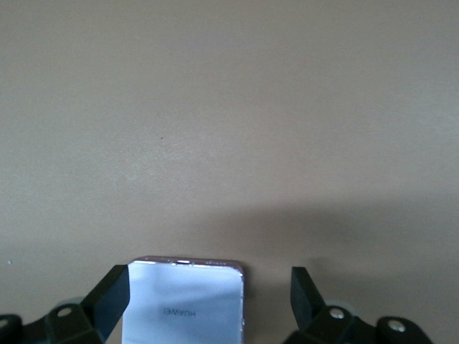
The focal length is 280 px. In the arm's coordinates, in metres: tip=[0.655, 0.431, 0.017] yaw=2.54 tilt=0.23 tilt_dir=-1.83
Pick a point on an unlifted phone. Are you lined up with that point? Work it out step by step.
Unlifted phone: pixel (183, 301)
Where the gripper would land: (214, 272)
Gap right in the picture ≈ -0.019 m
Gap up in the picture ≈ -0.018 m
Picture right, in the arm's axes = (cos(yaw), sin(yaw)) = (cos(2.54), sin(2.54)) = (-0.824, 0.566)
Picture up, in the arm's axes = (-sin(yaw), cos(yaw)) = (-0.566, -0.824)
Move = gap right × picture right + gap up × picture up = -0.019 × (-0.824, 0.566) + (-0.018) × (-0.566, -0.824) = (0.026, 0.004) m
Goal = tip + move = (0.655, 0.431) + (0.026, 0.004) = (0.681, 0.435) m
Distance to move = √(0.026² + 0.004²) = 0.026 m
Lined up (within 0.02 m)? 0.026 ≥ 0.02, so no
